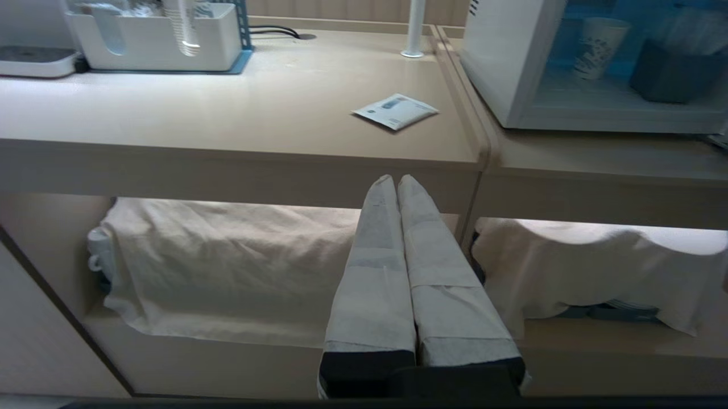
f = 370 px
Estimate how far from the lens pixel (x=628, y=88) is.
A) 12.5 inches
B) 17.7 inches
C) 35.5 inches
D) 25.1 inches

D) 25.1 inches

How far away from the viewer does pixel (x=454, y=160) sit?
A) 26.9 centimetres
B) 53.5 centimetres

B) 53.5 centimetres

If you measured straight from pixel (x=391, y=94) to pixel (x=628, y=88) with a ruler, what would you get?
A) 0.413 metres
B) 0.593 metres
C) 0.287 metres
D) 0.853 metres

A) 0.413 metres

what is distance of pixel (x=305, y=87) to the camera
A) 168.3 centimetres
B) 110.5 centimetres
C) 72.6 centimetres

C) 72.6 centimetres

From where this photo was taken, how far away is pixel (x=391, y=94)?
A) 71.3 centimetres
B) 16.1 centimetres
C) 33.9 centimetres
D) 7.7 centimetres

A) 71.3 centimetres

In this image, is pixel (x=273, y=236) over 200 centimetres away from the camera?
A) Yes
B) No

B) No

